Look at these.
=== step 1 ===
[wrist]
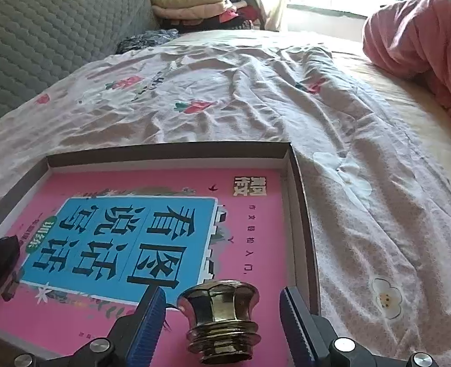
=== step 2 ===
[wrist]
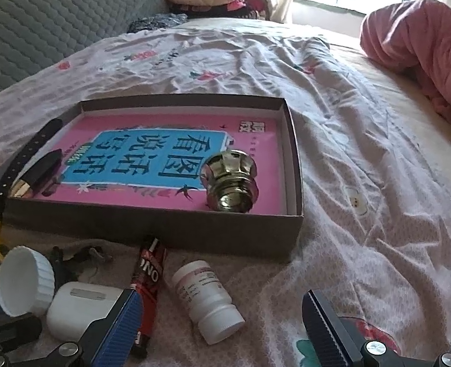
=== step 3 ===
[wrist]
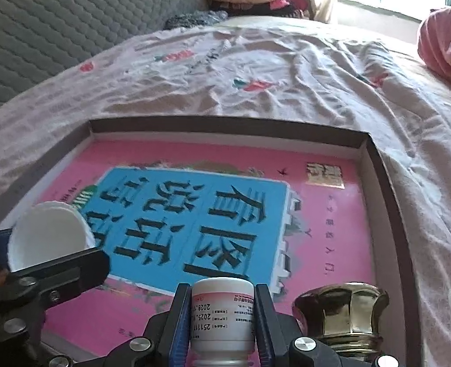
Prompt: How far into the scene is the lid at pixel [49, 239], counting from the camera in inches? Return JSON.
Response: {"result_in": 4.8}

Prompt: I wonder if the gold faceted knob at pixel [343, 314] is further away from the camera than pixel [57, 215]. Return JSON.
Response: {"result": false}

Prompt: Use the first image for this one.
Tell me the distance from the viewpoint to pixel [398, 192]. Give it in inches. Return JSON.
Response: {"result_in": 9.0}

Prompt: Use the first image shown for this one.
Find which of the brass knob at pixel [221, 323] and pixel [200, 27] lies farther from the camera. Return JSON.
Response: {"result": "pixel [200, 27]"}

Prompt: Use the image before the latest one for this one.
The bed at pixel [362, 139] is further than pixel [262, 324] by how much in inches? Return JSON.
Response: {"result_in": 7.0}

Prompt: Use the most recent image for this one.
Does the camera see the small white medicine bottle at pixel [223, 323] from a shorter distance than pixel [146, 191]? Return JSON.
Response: {"result": true}

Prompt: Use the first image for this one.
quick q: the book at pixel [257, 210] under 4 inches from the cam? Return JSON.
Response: {"result": false}

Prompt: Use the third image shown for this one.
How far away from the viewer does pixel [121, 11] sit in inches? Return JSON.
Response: {"result_in": 35.6}

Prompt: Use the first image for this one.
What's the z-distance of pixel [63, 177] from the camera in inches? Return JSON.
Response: {"result_in": 11.7}

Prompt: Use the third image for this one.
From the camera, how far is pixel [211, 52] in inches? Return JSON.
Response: {"result_in": 22.7}

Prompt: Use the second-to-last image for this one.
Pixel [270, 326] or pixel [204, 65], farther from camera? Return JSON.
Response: {"result": "pixel [204, 65]"}

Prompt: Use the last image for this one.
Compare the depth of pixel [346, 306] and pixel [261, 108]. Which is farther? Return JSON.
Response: {"result": "pixel [261, 108]"}

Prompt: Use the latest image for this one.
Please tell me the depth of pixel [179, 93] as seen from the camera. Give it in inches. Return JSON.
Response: {"result_in": 15.0}

